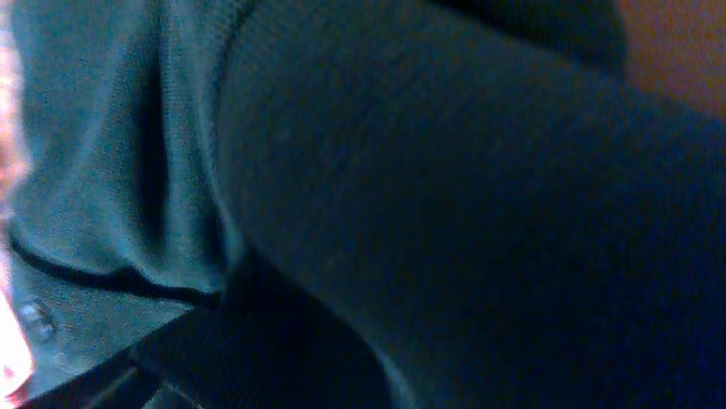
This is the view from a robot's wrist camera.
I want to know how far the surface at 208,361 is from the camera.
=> Approximately 7.7 centimeters.
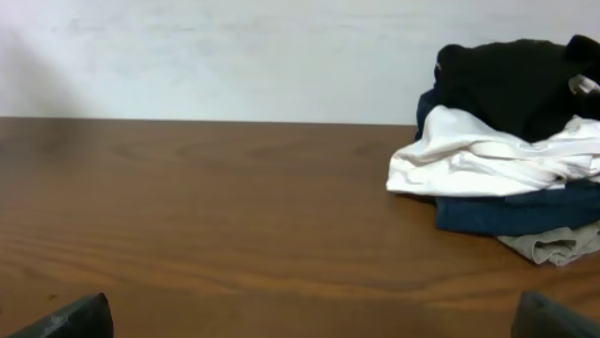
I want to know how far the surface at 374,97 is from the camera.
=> Approximately 59.9 centimeters.
